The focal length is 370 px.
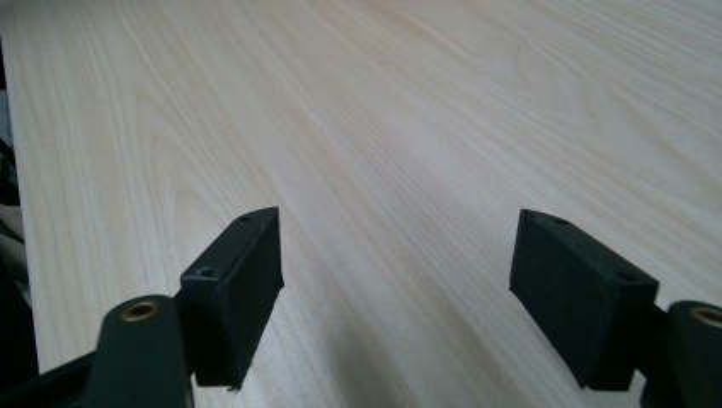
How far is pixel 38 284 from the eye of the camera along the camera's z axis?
0.15 m

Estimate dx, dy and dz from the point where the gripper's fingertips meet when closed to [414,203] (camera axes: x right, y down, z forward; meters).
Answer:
(0.013, -0.007, 0.037)

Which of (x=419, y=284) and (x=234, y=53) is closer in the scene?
(x=419, y=284)

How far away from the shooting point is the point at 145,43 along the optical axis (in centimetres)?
23.9

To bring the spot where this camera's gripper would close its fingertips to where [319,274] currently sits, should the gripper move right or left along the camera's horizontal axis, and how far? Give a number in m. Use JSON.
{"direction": "left", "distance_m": 0.024}

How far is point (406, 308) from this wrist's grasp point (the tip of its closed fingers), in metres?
0.03

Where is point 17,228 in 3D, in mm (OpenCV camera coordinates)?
(-258, 19, 277)

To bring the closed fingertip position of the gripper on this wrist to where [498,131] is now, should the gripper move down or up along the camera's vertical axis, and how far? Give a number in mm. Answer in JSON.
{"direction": "up", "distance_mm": 39}

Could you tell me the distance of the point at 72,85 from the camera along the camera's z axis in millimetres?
223

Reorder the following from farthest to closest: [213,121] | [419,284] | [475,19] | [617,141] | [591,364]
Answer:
[475,19] → [213,121] → [617,141] → [419,284] → [591,364]

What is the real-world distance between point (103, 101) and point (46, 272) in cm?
10.7

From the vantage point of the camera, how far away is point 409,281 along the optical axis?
13.3 cm

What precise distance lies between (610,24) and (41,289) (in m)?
0.29

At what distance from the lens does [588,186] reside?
5.68 inches

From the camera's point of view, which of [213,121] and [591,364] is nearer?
[591,364]

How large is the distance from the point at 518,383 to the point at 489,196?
6.8 centimetres

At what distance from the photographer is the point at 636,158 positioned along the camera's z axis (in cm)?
14.8

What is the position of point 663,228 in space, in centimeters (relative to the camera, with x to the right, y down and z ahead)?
(10.8, 0.9, 13.2)

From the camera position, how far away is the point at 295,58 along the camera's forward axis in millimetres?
211

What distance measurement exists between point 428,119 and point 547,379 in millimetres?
114

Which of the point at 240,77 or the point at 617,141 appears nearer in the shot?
the point at 617,141

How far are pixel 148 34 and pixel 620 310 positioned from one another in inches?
11.41

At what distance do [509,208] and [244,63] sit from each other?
0.544 feet

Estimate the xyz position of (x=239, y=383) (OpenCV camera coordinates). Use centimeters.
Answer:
(-2.3, 3.5, 7.1)

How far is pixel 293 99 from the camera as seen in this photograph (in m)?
0.19

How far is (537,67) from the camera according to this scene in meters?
0.18

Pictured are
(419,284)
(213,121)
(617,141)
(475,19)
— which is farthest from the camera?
(475,19)
